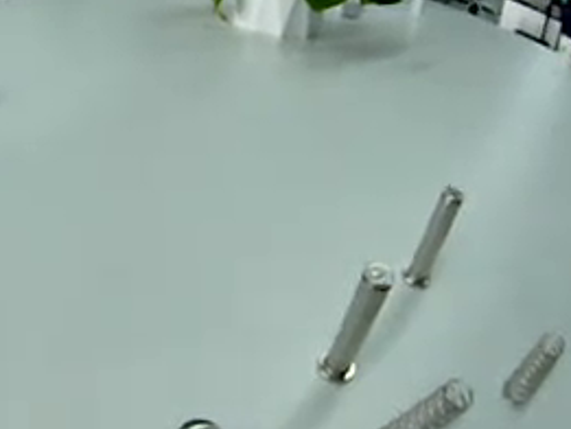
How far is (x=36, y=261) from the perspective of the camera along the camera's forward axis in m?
0.209

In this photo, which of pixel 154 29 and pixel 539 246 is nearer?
pixel 539 246

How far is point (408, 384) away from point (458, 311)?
63 mm

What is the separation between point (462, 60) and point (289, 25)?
1.161ft

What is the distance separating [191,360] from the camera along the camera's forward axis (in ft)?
0.603

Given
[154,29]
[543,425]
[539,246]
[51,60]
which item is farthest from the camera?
[154,29]

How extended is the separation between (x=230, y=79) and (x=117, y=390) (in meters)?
0.359

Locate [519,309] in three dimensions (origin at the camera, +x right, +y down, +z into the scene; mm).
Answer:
(143, 53, 250)

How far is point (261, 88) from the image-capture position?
447 mm

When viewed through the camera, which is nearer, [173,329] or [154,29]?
[173,329]

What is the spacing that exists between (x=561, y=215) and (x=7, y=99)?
506 mm

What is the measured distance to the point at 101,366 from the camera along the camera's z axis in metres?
0.170

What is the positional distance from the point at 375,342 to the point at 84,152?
229mm

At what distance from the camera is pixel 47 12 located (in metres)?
0.652

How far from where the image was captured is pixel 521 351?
22.3 cm

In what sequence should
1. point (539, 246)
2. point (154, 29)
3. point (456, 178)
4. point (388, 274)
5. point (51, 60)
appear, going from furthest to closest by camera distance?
point (154, 29) → point (51, 60) → point (456, 178) → point (539, 246) → point (388, 274)

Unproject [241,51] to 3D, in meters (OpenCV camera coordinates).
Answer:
(-0.048, -0.202, 0.548)

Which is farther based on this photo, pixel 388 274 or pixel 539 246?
pixel 539 246

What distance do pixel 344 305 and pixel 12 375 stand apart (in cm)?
15.8

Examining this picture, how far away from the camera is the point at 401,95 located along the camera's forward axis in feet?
1.685

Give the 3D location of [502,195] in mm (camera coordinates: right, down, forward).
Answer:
(185, -18, 363)

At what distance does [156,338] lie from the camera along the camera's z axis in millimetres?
189

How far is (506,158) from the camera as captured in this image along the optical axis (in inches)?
16.97
